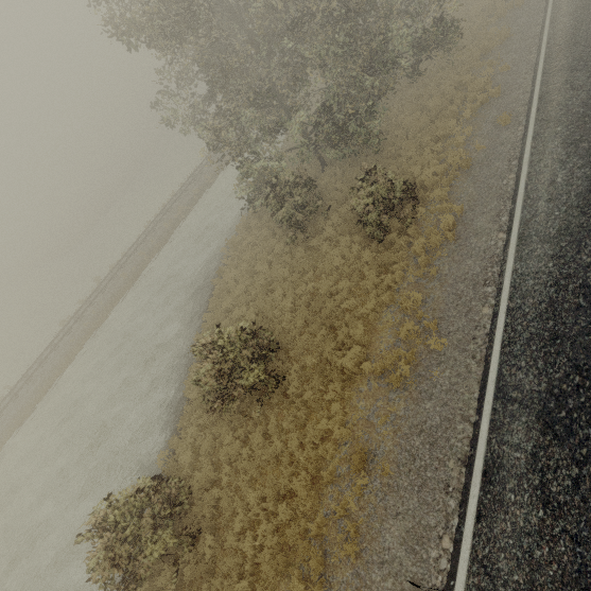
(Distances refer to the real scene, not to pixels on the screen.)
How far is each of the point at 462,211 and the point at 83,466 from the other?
21.2 m

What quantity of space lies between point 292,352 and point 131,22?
1456cm

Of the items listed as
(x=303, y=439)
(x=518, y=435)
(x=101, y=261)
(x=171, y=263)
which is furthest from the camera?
(x=101, y=261)

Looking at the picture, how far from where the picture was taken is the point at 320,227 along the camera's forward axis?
56.6 feet

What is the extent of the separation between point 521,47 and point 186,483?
83.1 feet

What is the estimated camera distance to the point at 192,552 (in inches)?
422

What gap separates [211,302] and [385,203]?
10243mm

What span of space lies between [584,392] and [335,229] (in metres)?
11.6

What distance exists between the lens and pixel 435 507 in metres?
7.76

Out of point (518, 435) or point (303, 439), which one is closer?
point (518, 435)

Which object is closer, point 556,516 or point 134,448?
point 556,516

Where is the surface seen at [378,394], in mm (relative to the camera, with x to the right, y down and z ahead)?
(2494, 2949, 10207)

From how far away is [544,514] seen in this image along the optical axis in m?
6.51

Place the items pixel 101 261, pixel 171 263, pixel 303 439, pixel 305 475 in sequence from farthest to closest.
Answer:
pixel 101 261 → pixel 171 263 → pixel 303 439 → pixel 305 475

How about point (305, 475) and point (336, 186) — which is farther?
point (336, 186)

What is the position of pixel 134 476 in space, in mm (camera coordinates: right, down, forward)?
(-6811, 7657, 14762)

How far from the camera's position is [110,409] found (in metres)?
19.3

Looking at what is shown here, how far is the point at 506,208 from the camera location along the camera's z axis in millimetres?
11467

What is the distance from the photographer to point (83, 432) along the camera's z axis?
1954 centimetres

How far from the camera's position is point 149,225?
34.2 meters

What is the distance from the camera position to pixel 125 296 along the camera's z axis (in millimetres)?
28609
